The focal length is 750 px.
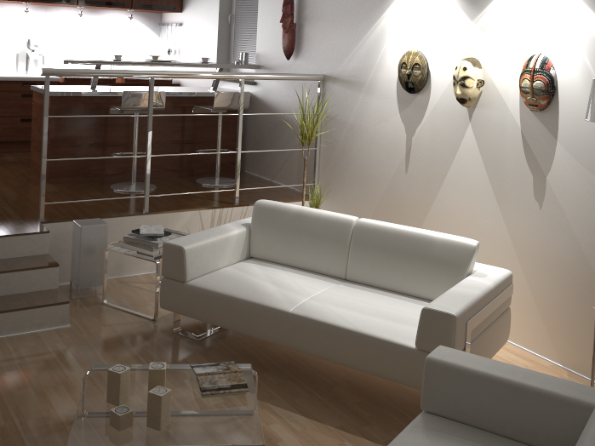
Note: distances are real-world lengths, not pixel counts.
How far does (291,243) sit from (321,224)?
229mm

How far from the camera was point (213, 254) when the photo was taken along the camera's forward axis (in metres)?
4.54

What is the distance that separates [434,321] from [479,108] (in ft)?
5.75

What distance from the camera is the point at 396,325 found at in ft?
12.7

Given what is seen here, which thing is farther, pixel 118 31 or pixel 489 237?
pixel 118 31

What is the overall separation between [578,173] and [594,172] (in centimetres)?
10

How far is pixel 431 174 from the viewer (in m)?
5.20

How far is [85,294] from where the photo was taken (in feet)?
17.1

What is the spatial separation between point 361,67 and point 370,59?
0.13 metres

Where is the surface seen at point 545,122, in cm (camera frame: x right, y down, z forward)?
(145, -58, 435)

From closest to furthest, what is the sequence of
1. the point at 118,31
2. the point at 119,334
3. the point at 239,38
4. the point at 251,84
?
the point at 119,334, the point at 251,84, the point at 239,38, the point at 118,31

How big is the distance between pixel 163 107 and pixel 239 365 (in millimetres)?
3082

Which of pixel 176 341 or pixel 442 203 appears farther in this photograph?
pixel 442 203

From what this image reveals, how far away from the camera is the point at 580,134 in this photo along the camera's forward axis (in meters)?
4.16

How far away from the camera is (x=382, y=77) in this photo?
5531 millimetres

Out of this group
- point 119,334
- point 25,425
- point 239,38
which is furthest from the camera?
point 239,38

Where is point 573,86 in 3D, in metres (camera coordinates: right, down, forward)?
(1.56, -0.76, 4.15)

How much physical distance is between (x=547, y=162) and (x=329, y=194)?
223cm

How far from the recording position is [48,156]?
637cm

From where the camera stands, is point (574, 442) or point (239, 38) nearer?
point (574, 442)

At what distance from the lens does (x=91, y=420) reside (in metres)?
3.13

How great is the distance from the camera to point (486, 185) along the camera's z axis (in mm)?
4799

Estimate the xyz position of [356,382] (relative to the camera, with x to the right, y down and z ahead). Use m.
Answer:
(0.31, 0.81, 4.17)
